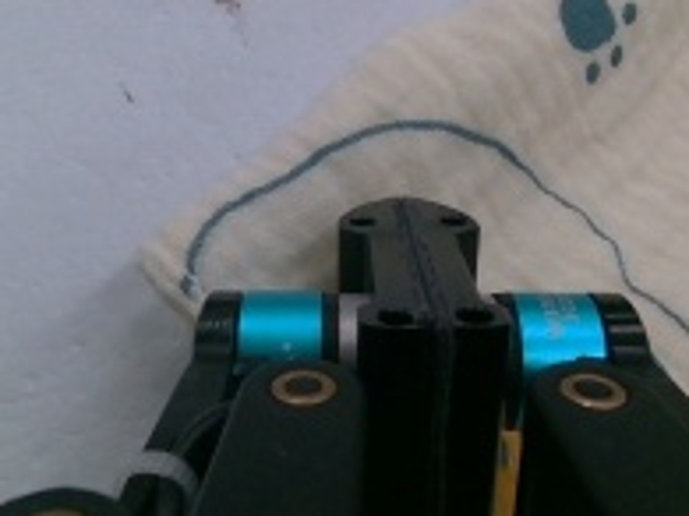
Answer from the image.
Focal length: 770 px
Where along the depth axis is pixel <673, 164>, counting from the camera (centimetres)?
13.4 centimetres, roughly.

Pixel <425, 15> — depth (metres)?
About 0.141 metres.

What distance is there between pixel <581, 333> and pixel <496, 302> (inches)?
Somewhere around 0.4 inches.

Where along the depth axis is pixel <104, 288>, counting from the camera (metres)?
Depth: 0.112 metres.

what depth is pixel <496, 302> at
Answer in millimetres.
Pixel <496, 302> sits about 85 millimetres away.

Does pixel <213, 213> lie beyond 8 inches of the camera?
nope

